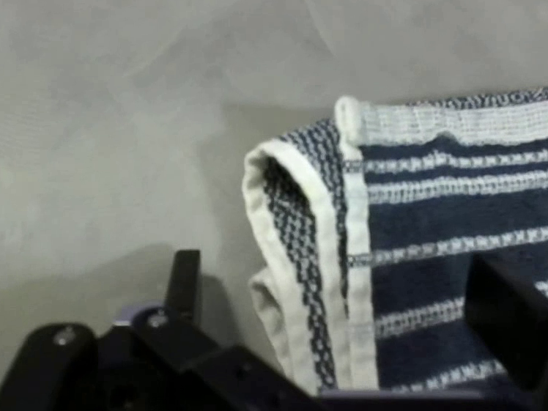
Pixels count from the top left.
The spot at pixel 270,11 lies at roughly 20 cm from the camera.
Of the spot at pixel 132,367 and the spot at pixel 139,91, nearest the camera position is the spot at pixel 132,367.
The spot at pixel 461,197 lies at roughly 18 cm from the camera.
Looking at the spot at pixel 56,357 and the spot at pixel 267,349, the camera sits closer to the spot at pixel 56,357.
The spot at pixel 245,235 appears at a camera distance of 18 cm.
